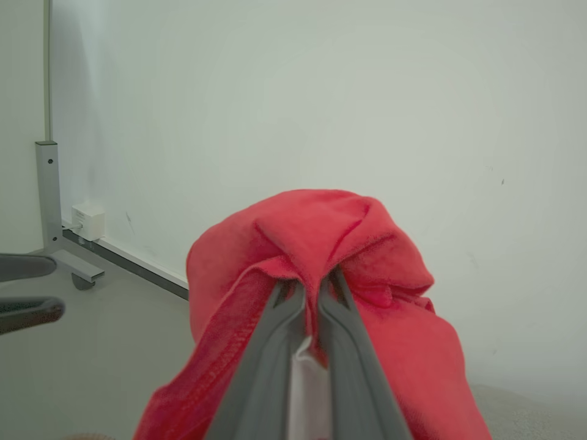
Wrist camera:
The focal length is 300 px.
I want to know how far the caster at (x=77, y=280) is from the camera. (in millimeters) Around 862 mm.
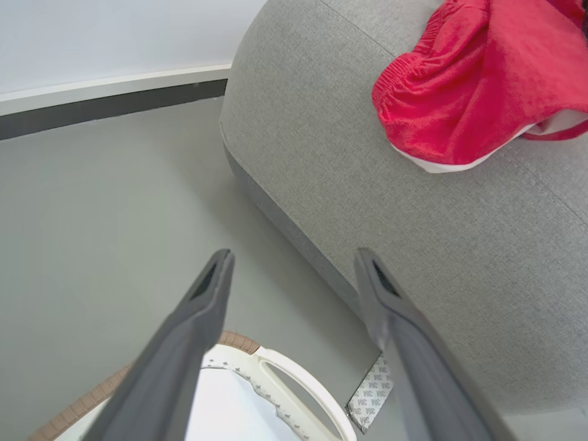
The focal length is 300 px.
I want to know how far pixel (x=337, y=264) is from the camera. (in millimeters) Around 383 mm.
